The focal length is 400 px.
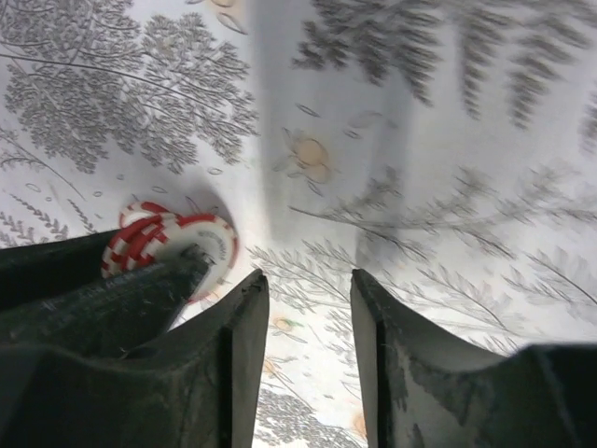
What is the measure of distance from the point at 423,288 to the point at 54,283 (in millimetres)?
135

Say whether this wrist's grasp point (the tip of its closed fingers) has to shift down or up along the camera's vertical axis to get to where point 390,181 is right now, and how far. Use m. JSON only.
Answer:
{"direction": "up", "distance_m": 0.034}

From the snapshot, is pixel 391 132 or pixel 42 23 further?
pixel 42 23

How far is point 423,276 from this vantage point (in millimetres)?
145

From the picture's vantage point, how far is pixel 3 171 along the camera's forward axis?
207 mm

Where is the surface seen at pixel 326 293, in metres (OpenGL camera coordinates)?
(0.012, -0.029, -0.169)

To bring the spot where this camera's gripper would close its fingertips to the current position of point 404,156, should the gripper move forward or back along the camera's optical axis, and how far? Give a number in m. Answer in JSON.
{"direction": "back", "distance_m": 0.027}

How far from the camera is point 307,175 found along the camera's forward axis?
0.139 meters

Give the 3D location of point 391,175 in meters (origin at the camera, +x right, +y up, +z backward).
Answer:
(0.029, 0.016, -0.127)

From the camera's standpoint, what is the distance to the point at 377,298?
4.32 inches

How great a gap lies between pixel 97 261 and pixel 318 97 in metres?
0.103

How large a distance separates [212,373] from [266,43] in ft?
0.304

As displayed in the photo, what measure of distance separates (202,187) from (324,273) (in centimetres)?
5.9

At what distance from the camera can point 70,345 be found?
0.124 m

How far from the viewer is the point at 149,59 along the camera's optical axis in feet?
0.449

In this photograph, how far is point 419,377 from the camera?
5.7 centimetres

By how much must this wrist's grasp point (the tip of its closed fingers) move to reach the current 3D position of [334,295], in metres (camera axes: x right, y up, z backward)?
(0.011, -0.010, -0.019)

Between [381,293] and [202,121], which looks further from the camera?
[202,121]

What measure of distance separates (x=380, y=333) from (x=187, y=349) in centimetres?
4.1

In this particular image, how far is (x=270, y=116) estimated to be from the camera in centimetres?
13.2

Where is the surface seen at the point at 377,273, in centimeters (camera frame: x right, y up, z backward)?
(3.0, -1.9, -15.3)

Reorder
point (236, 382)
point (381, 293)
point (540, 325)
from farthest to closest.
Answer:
point (540, 325) → point (381, 293) → point (236, 382)

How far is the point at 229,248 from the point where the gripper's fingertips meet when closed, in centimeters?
4.0

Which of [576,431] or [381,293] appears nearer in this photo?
[576,431]

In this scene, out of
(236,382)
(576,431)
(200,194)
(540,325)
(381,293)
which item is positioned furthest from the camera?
(200,194)

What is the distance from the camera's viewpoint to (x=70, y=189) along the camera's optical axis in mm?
195
